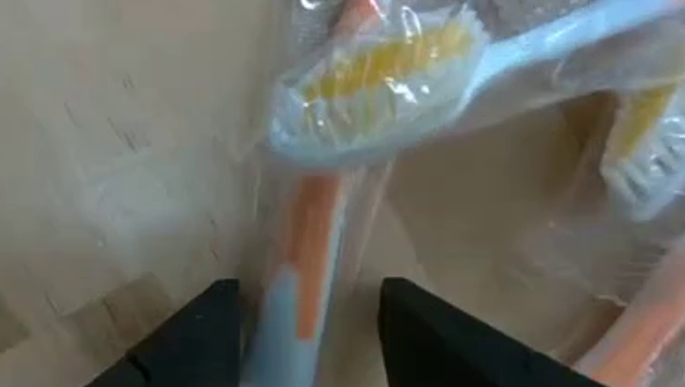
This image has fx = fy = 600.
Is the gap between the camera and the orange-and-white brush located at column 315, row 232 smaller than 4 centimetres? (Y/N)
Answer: N.
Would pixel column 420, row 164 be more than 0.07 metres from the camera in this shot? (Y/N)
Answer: Y.
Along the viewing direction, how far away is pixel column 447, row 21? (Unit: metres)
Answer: Depth: 0.083 metres.
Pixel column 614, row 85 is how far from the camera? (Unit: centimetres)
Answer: The camera is 10.7 centimetres from pixel column 614, row 85.
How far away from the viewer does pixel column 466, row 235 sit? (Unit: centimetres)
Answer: It's 11.2 centimetres away.
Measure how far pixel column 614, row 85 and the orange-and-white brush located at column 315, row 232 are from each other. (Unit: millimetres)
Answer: I'd say 56 millimetres.
